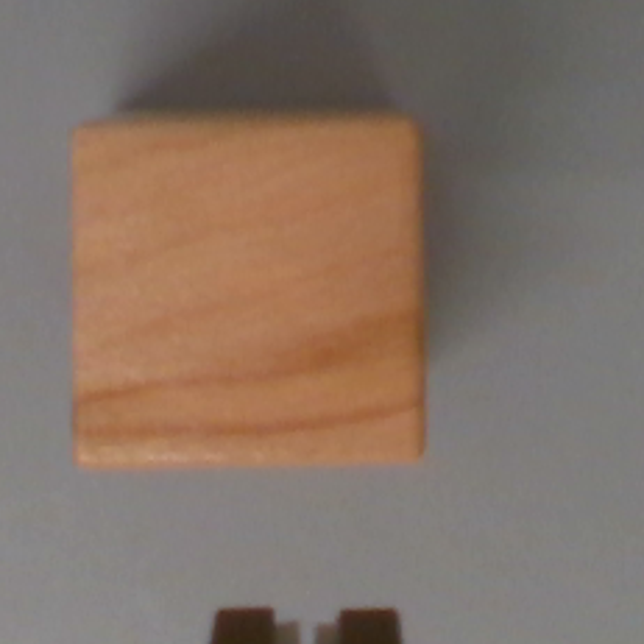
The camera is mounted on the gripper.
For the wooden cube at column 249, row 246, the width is 4.3 cm.
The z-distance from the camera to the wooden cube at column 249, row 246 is 21.2 cm.
